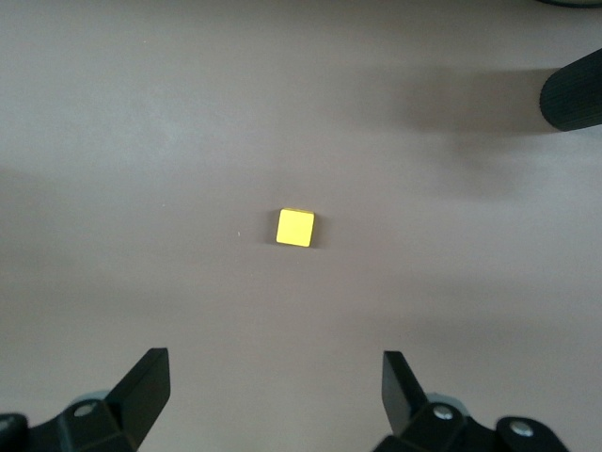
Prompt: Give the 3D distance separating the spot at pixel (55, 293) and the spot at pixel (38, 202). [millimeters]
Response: approximately 154 millimeters

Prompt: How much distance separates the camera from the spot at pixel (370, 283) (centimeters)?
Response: approximately 59.5 centimeters

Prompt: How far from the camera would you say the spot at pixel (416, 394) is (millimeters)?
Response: approximately 115 millimeters

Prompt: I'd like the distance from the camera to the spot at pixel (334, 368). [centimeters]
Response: approximately 61.2 centimeters

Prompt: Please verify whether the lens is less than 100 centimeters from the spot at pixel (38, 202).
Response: yes

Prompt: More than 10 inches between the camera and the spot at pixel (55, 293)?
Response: yes

